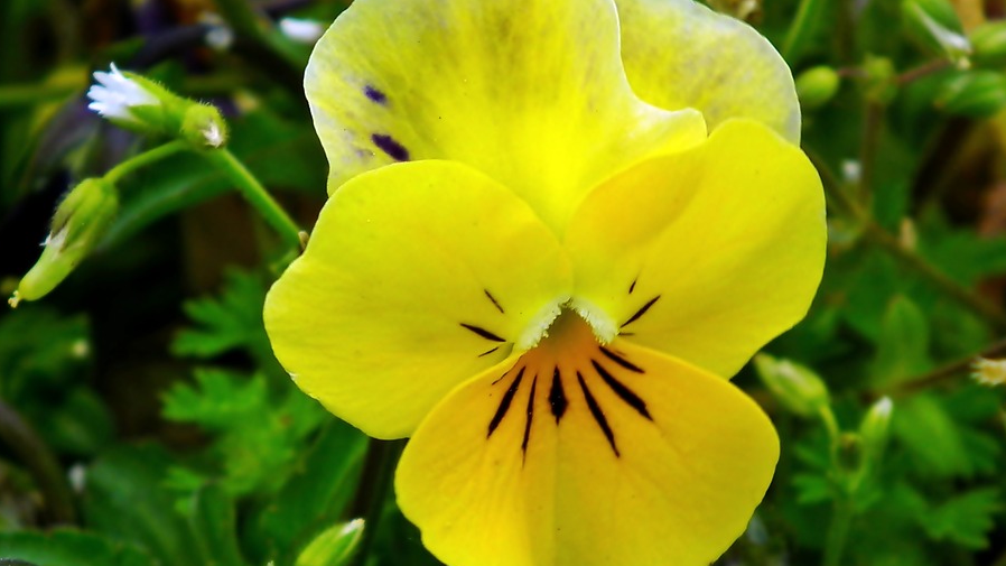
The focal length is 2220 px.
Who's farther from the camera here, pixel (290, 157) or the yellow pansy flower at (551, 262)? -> pixel (290, 157)
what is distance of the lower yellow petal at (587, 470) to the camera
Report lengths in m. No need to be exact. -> 0.16
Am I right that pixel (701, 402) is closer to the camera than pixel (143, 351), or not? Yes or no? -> yes
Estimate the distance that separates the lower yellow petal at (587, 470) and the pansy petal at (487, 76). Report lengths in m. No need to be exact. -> 0.03
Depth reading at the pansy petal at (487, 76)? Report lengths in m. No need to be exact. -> 0.15
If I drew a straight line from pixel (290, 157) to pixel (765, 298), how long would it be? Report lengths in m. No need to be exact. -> 0.08
